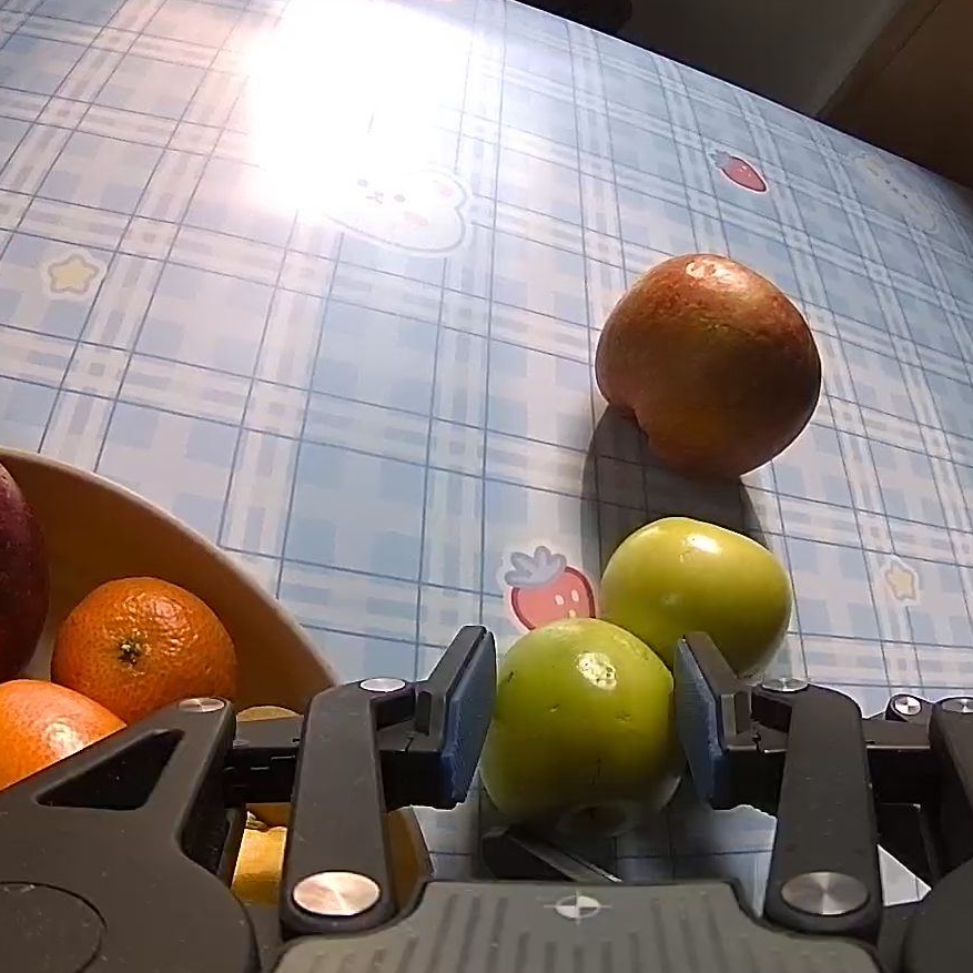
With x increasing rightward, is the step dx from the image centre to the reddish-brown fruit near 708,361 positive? Yes
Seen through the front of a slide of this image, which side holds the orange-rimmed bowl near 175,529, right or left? Left
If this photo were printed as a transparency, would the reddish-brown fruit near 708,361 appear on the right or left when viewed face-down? Left
